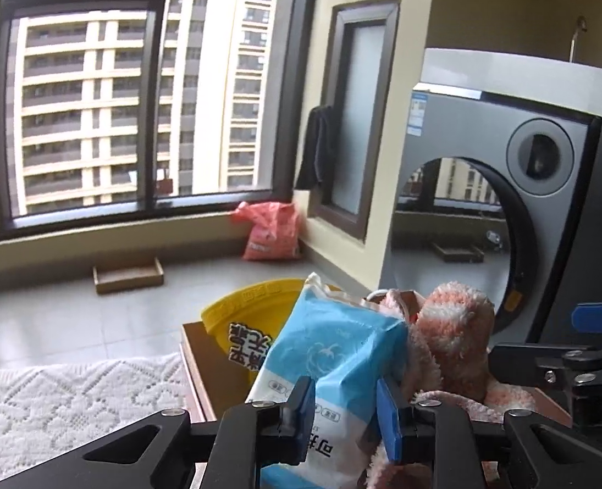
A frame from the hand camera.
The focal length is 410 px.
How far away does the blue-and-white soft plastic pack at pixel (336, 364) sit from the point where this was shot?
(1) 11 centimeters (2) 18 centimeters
2
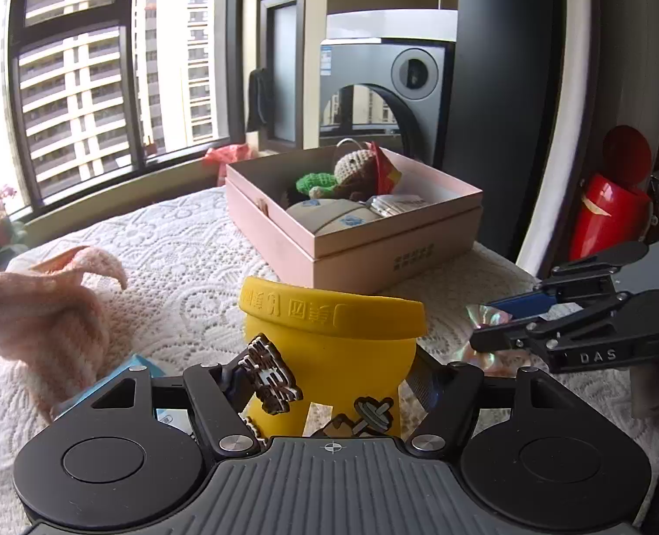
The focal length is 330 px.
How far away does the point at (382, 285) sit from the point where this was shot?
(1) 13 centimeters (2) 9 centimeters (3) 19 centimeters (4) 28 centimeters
4
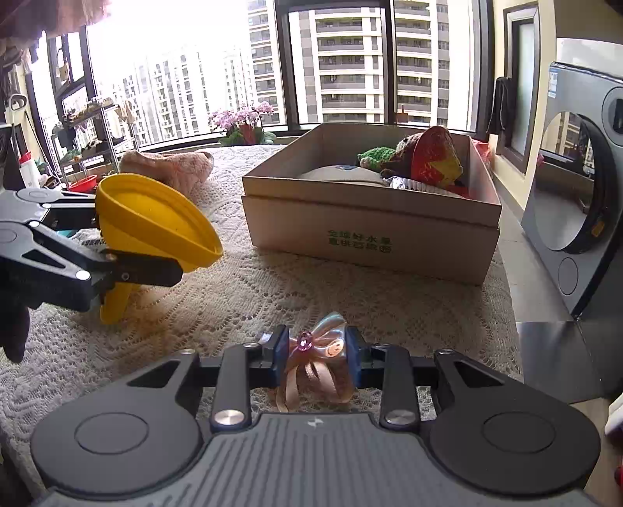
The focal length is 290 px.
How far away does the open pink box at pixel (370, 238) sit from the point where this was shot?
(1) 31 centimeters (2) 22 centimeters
2
